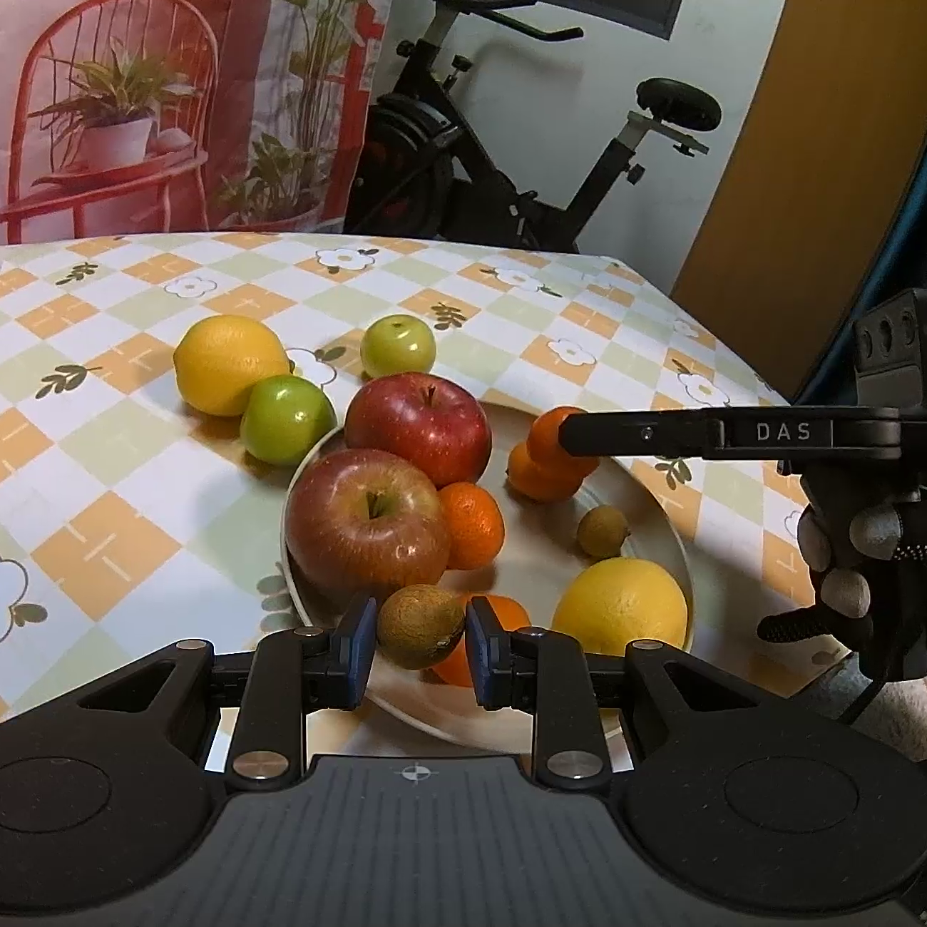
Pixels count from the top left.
Shifting the large yellow lemon at (x=223, y=355) which way, left or right in the camera view, would widen the horizontal gap between it and the red apple at (x=426, y=420)? left
If the camera's view of one object were obstructed by the other after lining them up, which would be doing the obstructing, the exercise bike at (x=410, y=191) or the large yellow lemon at (x=223, y=355)? the large yellow lemon
Suppose the lens is sharp at the distance of the red apple at (x=426, y=420). Is the exercise bike at (x=410, y=191) blurry from being behind the focus or in front of the focus? behind the focus
Looking from the camera, on which side of the large yellow lemon at (x=223, y=355) would you fail to find the exercise bike at (x=410, y=191), left or right? left
